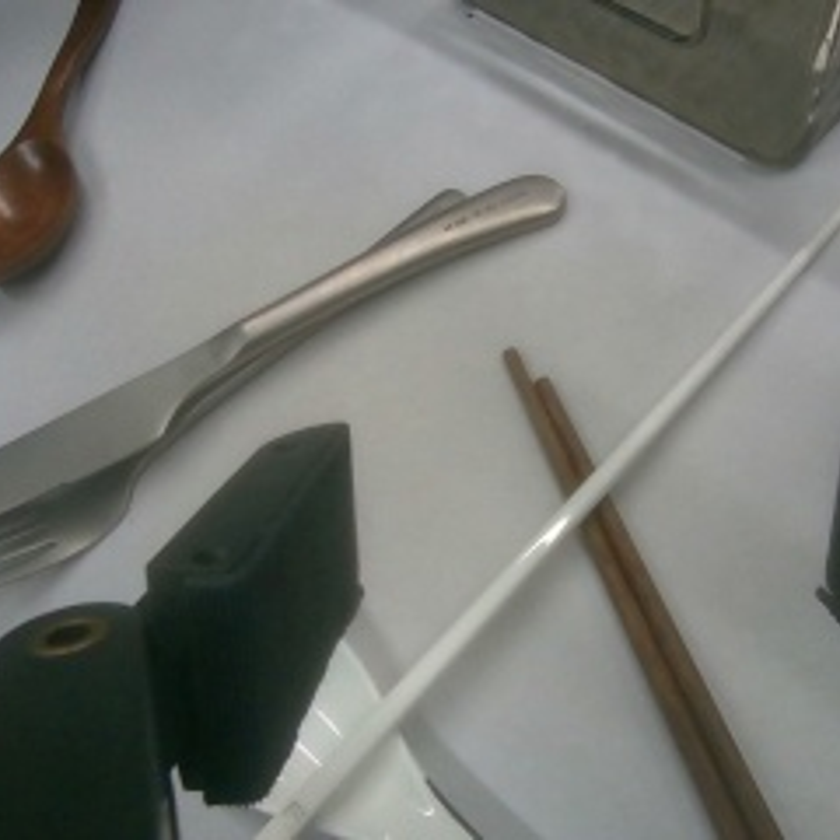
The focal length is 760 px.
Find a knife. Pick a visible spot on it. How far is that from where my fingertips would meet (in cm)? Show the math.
Where the fingertips would meet: at (583, 478), depth ≈ 11.2 cm
Knife: at (134, 418), depth ≈ 20.8 cm
Ahead = object depth - fingertip depth = 20.8 - 11.2 = 9.6 cm
Right of the fingertips ≈ -11.6 cm
Down from the fingertips ≈ -0.9 cm
Straight-line distance = √(ahead² + right² + down²) = √(9.6² + (-11.6)² + (-0.9)²) = 15.1 cm
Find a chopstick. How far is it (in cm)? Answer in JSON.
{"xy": [740, 789], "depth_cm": 16.5}
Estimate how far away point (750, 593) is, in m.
0.18
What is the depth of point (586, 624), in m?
0.19
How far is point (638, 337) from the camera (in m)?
0.22
